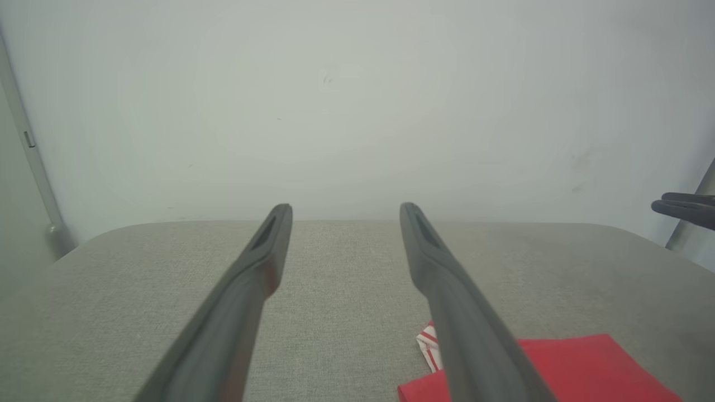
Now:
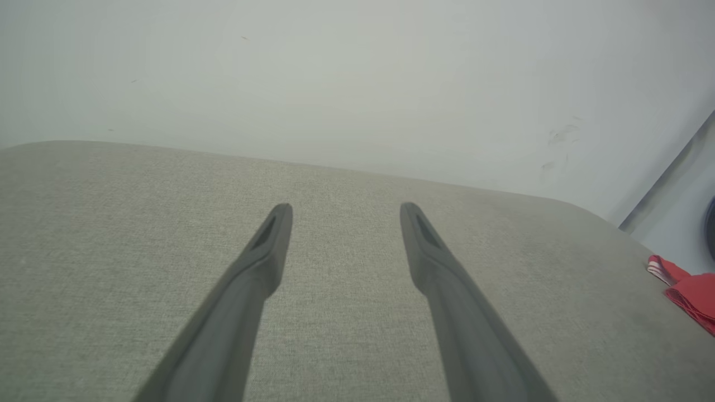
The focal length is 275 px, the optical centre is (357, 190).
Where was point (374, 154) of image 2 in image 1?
[403, 200]
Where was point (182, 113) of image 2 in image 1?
[232, 187]
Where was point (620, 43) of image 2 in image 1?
[623, 66]
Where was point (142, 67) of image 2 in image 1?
[198, 153]
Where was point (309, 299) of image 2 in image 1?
[369, 349]
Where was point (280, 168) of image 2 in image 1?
[323, 228]
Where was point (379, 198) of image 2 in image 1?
hidden
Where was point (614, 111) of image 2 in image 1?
[632, 128]
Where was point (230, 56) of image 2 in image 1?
[270, 135]
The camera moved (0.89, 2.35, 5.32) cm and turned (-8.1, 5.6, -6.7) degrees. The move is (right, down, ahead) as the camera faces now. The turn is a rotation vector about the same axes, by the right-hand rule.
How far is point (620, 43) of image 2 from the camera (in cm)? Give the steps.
Match in image 1: (623, 66)
Lens distortion: too large to triangulate
Depth ~ 65.2 cm
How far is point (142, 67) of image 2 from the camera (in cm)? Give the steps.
Match in image 1: (198, 153)
Lens distortion: too large to triangulate
Depth ~ 52.0 cm
